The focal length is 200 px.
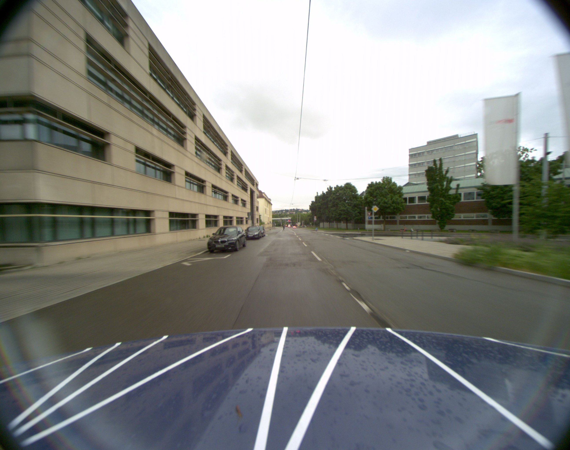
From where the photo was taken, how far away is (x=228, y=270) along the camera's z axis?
7526 mm

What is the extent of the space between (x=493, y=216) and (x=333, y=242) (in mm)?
36204

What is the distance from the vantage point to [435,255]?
9.12 metres

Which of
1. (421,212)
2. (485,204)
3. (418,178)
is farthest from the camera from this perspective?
(418,178)

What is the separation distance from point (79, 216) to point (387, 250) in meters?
16.6

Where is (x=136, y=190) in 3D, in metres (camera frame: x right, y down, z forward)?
(-9.90, -2.44, 13.23)

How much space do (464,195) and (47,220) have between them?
51.7 metres

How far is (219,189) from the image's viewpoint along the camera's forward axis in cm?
3153

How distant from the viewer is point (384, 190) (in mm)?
39794

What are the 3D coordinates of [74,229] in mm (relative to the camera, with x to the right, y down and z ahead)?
(-10608, 89, 10044)

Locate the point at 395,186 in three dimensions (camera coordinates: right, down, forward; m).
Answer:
(21.18, -7.90, 38.76)

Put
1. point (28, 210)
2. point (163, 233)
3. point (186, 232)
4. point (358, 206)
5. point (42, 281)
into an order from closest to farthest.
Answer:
1. point (42, 281)
2. point (28, 210)
3. point (163, 233)
4. point (186, 232)
5. point (358, 206)

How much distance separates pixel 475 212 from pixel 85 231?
51.2 meters

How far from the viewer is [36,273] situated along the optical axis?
754 cm

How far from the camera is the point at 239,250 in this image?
42.2 feet

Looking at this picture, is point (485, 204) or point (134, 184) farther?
point (485, 204)

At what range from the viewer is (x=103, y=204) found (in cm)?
1082

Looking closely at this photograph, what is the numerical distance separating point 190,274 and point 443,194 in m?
41.5

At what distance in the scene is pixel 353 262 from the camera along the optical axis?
26.8 ft

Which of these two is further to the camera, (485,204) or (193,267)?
(485,204)

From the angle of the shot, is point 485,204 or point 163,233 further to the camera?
point 485,204

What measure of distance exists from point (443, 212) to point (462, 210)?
624cm

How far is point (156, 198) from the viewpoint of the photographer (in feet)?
50.2
